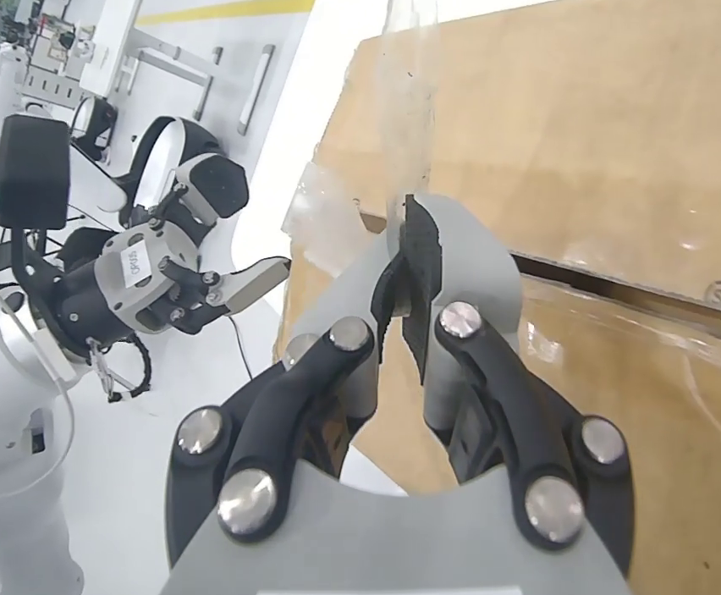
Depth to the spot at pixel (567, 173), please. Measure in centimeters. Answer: approximately 14.5 cm
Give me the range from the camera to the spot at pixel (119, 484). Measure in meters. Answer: approximately 2.612 m
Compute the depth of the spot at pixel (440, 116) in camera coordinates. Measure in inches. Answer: approximately 7.7 in
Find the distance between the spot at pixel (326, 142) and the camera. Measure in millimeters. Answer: approximately 259 mm
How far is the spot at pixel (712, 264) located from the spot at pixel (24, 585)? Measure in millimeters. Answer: approximately 571 mm
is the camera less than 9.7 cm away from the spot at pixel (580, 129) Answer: nope
